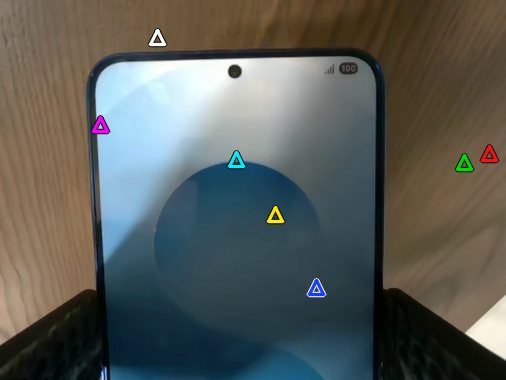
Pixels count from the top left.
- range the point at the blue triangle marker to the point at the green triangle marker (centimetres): 22.5
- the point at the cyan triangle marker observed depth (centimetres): 8.2
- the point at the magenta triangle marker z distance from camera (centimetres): 7.8
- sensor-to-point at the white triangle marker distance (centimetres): 16.3
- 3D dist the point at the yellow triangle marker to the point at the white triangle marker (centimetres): 12.3
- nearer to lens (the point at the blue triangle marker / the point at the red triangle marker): point at the blue triangle marker
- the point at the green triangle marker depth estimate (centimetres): 25.9
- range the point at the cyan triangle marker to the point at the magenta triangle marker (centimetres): 3.3
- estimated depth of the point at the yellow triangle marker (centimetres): 8.5
